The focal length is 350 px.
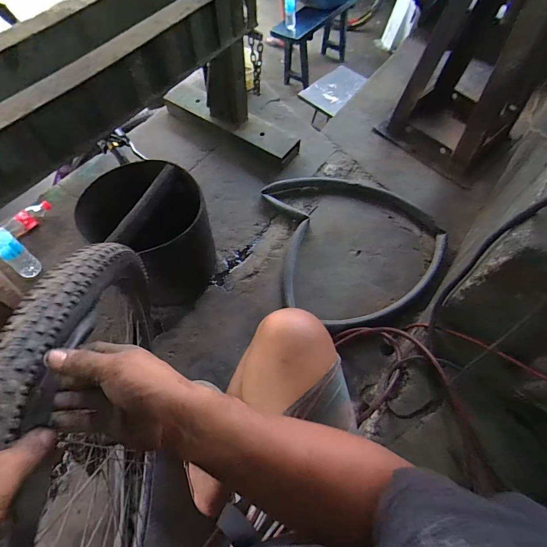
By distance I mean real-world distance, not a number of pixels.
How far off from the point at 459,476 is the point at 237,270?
2.429 ft

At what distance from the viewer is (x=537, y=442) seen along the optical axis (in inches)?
24.70

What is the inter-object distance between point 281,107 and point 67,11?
0.816m

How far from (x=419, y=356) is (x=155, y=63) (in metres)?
0.869

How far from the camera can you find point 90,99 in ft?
2.367

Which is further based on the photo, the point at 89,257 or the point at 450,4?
the point at 450,4

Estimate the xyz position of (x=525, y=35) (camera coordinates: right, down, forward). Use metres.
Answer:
(0.663, -0.625, 0.910)

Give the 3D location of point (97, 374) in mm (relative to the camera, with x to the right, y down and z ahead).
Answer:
(-160, 91, 314)

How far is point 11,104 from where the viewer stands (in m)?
0.610

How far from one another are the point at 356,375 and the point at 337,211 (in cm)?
53.2

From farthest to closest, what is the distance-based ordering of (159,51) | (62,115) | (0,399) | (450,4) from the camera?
1. (450,4)
2. (159,51)
3. (62,115)
4. (0,399)

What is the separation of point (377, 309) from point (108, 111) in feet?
2.797

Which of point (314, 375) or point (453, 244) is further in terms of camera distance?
point (453, 244)

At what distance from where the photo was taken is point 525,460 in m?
0.607

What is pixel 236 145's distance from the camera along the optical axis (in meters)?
1.261

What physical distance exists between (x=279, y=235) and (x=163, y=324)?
45.2cm

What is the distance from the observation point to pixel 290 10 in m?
2.279

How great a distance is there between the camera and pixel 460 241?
3.727 feet

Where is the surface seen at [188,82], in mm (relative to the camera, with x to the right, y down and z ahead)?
(-342, -773, 1399)

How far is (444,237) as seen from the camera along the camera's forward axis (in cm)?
107.4

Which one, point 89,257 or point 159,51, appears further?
point 159,51

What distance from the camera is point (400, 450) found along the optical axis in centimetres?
64.5

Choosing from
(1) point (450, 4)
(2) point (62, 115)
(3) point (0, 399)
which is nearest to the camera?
(3) point (0, 399)
